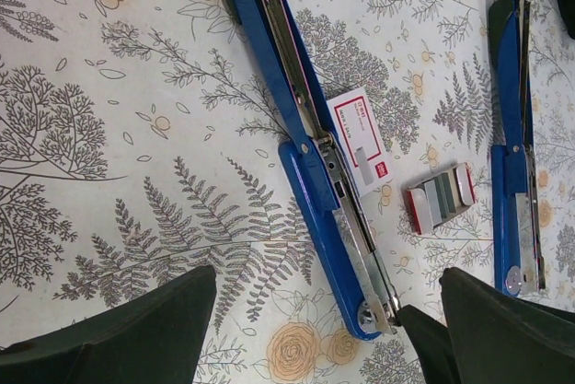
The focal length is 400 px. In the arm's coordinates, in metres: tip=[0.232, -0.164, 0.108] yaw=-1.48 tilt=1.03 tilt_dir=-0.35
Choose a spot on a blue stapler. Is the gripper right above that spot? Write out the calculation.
Blue stapler: at (317, 170)
Going straight down, the gripper lands at: (231, 258)
Offset right in the image ≈ 0.043 m
Offset up in the image ≈ 0.052 m
Image right, in the arm's axes = (cos(yaw), sin(yaw)) = (cos(-1.48), sin(-1.48)) = (0.091, -0.996)
Image up, in the arm's axes = (-sin(yaw), cos(yaw)) = (0.996, 0.091)
Move = offset right * image right + offset up * image up = 0.043 * (0.091, -0.996) + 0.052 * (0.996, 0.091) = (0.056, -0.038) m
Goal = tip + move = (0.232, -0.164) + (0.056, -0.038) = (0.288, -0.202) m
Length of the move = sqrt(0.056^2 + (-0.038)^2) = 0.068 m
Lined up (within 0.02 m)? 0.068 >= 0.02, so no
